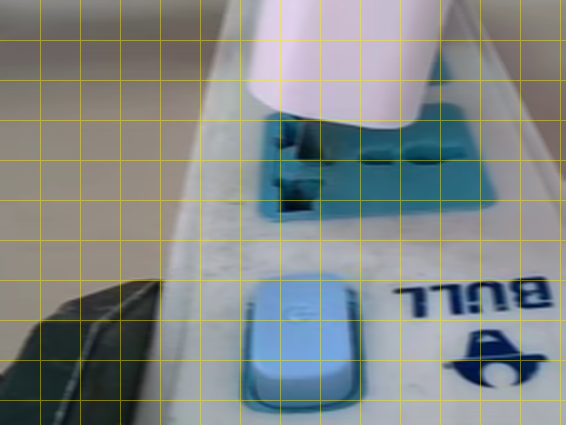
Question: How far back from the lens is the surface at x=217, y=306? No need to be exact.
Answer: 0.09 metres.

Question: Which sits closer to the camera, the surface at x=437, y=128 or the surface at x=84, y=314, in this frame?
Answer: The surface at x=84, y=314.

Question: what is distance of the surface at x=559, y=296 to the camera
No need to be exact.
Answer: 0.09 metres.

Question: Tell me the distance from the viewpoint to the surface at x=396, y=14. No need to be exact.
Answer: 0.09 metres.

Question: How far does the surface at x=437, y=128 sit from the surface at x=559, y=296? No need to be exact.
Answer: 0.04 metres.

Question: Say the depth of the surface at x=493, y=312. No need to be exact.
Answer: 0.08 metres.

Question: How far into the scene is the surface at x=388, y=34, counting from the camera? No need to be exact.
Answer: 0.09 metres.

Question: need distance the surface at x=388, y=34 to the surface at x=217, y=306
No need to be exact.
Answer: 0.04 metres.

